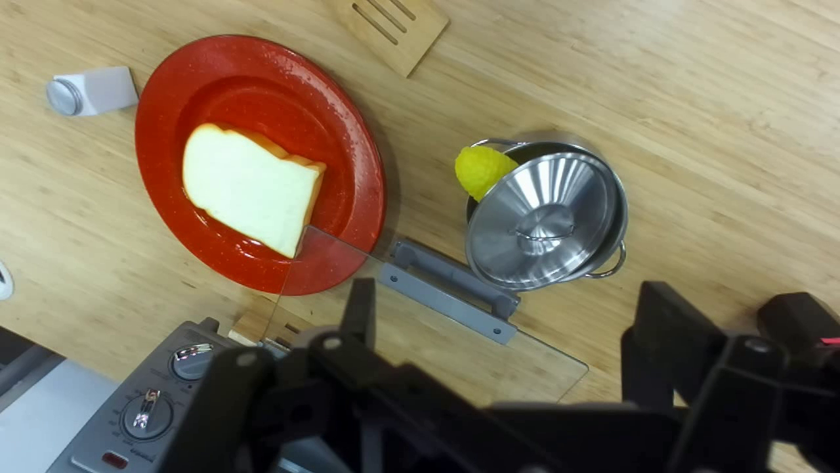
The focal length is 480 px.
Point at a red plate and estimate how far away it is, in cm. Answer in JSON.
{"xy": [355, 164], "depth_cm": 43.6}
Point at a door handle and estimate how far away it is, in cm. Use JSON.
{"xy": [447, 295], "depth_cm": 42.1}
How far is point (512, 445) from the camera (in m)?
0.07
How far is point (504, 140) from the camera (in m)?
0.40
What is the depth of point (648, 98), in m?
0.37
